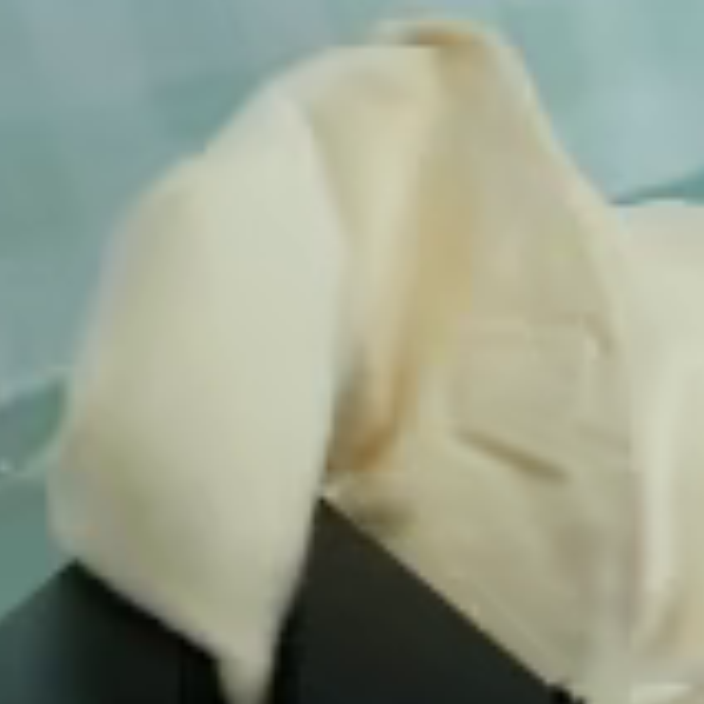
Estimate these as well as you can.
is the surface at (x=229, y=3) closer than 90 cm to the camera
yes
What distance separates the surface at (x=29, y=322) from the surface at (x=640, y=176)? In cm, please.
26.6 cm
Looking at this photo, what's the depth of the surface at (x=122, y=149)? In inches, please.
19.2 in
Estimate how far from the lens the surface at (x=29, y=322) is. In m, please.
0.462 m
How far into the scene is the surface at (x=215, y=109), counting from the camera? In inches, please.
20.1 in
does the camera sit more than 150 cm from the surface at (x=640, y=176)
no
